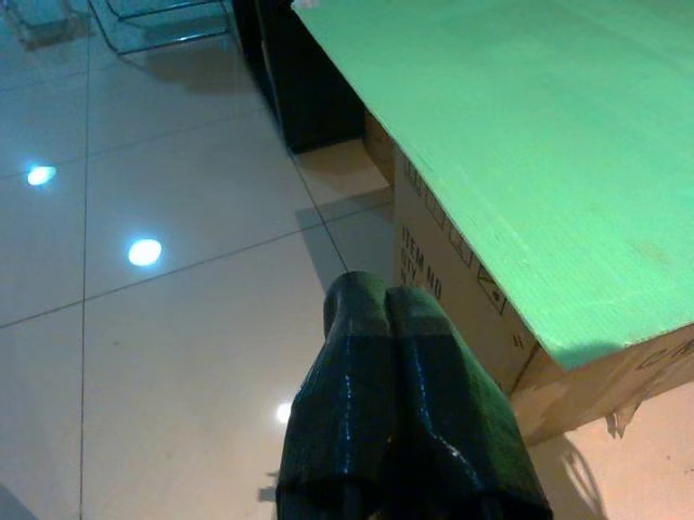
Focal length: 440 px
The range from the camera to pixel column 172, row 421 is 76 centimetres.
The range from the camera to pixel column 414, row 380 is 6 centimetres.
The range from the camera to pixel column 52, row 327 is 88 centimetres.
The range from the camera to pixel column 111, row 399 is 79 centimetres.
